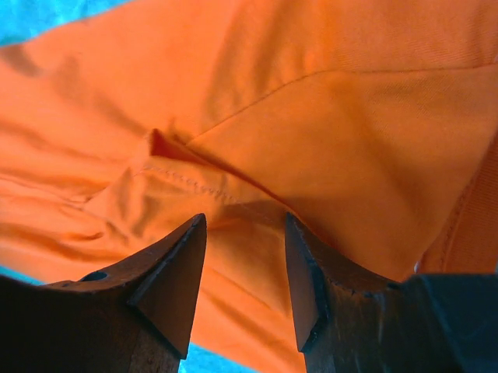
Please find the distance between the orange cloth at pixel [345, 114] and the gripper's fingertips. Answer in centimetres.
The distance from the fingertips to the orange cloth at pixel [345, 114] is 6.8 cm.
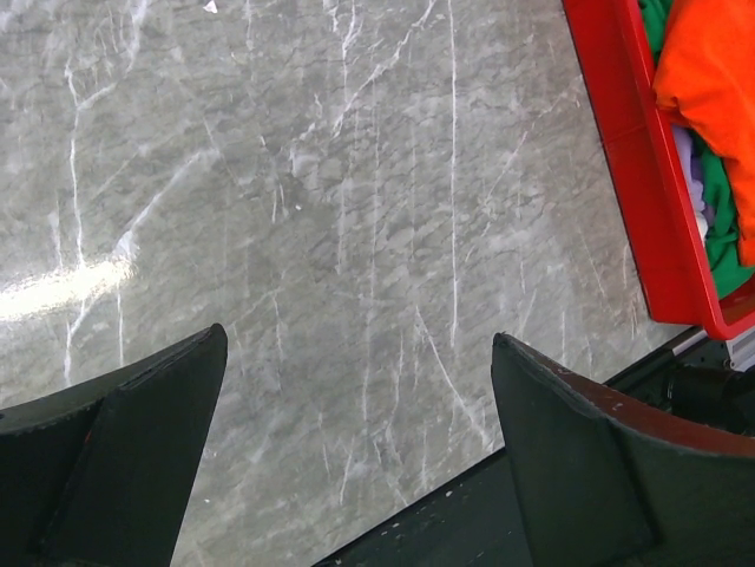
Please find the distance between the orange cloth at pixel [703, 85] and the gripper's fingertips. Answer in centimetres.
The distance from the fingertips to the orange cloth at pixel [703, 85] is 41.0 cm.
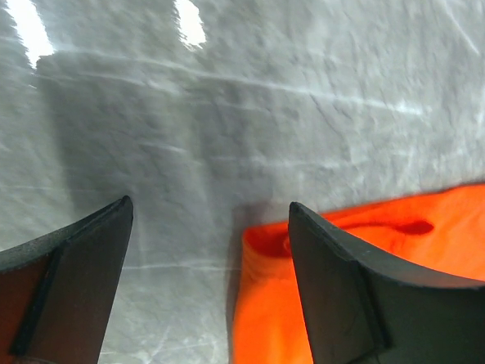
Please find the distance between the orange cloth at pixel [434, 231] and the gripper's fingertips. Answer in centimetres.
The distance from the fingertips to the orange cloth at pixel [434, 231] is 16.6 cm.
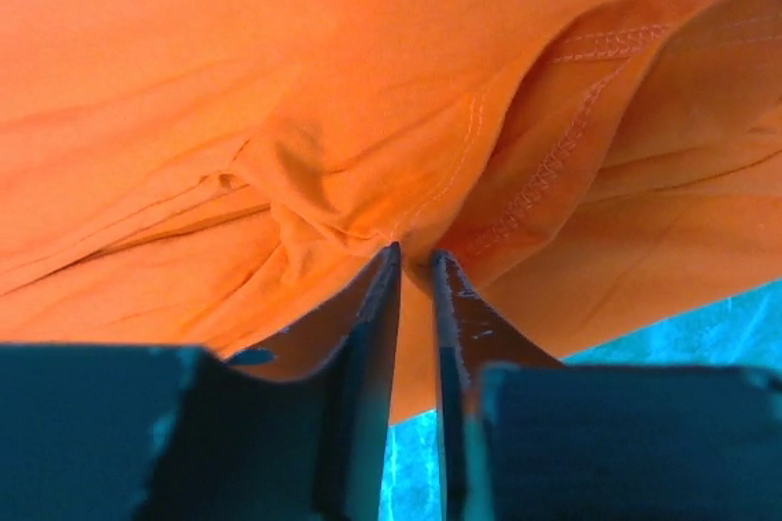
Please find the distance between the orange cloth at pixel [546, 73] and the gripper's fingertips. Answer in centimetres.
The distance from the fingertips to the orange cloth at pixel [546, 73] is 7.0 cm.
